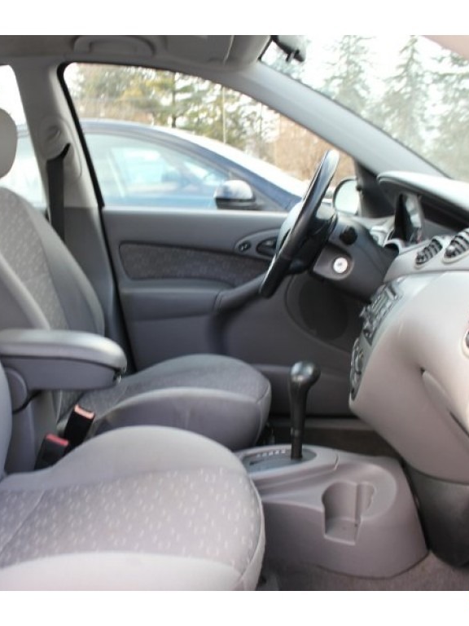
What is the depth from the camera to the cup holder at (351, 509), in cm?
174.1
